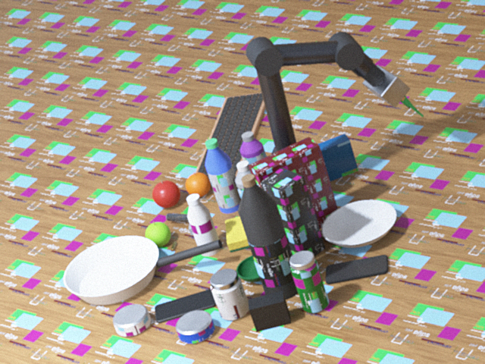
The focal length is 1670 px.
Would you mind estimating how wide the can at (195, 327) is, in m? Format: JSON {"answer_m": 0.08}
Width across the jar at (308, 282), please. In m, please. Format: JSON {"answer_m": 0.06}
What's the camera's distance to the pan, in m? Format: JSON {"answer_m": 4.08}
Please, the length of the jar at (308, 282), in m? Format: JSON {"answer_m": 0.14}
